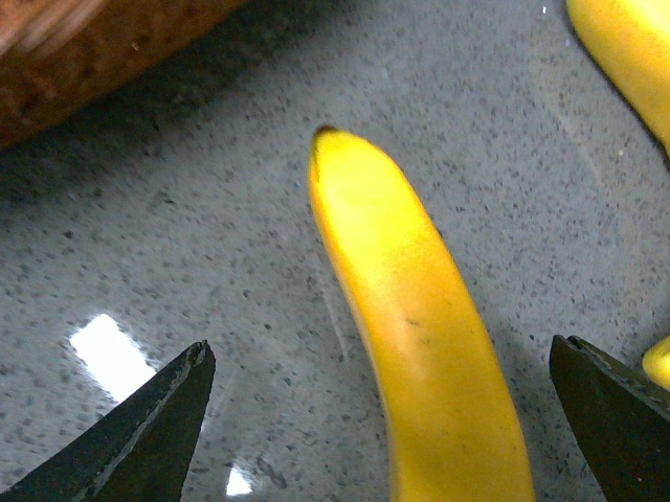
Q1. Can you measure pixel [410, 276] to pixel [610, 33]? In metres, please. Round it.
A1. roughly 0.16 m

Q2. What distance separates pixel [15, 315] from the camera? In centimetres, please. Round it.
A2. roughly 13 cm

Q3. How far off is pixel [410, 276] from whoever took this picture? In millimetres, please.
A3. roughly 120 mm

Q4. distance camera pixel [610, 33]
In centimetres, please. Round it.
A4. roughly 18 cm

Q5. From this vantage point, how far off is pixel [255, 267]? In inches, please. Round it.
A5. roughly 6 in

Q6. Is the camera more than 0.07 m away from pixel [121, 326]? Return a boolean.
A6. true

